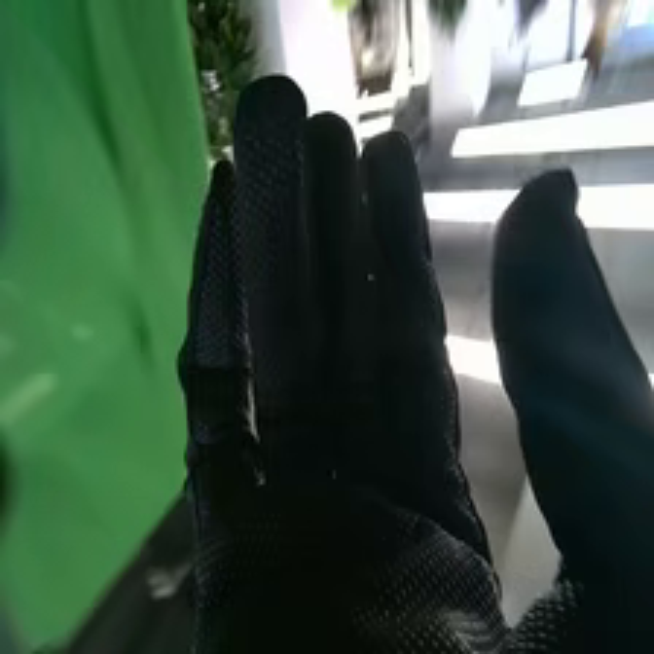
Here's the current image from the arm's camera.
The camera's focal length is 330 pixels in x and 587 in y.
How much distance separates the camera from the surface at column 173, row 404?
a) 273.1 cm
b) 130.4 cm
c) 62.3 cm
b
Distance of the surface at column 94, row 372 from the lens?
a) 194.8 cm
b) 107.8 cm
b
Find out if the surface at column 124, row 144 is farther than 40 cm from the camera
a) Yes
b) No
a
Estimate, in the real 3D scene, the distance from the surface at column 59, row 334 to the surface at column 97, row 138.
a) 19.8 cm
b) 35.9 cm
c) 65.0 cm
b
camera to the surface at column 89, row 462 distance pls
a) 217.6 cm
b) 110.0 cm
b
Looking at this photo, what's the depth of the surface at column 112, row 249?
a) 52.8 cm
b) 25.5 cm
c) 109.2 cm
c
